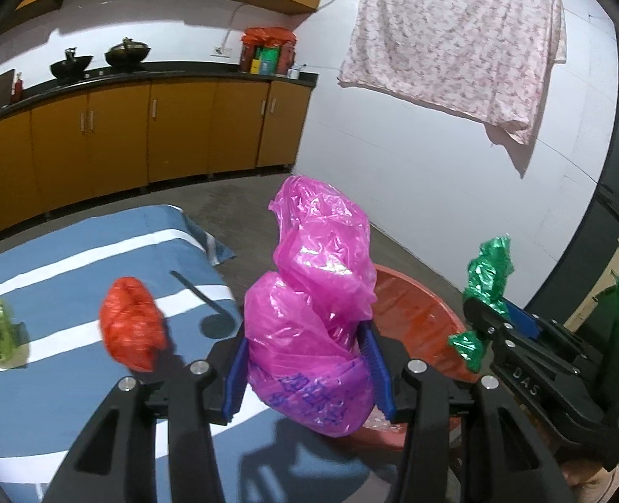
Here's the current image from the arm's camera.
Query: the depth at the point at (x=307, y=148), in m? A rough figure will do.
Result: 1.87 m
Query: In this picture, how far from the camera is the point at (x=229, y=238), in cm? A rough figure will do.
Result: 120 cm
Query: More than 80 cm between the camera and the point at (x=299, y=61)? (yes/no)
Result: Yes
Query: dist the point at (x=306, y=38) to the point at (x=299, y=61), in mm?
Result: 218 mm
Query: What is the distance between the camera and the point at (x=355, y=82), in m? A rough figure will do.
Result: 1.36 m
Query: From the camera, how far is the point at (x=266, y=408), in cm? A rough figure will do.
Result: 18 cm
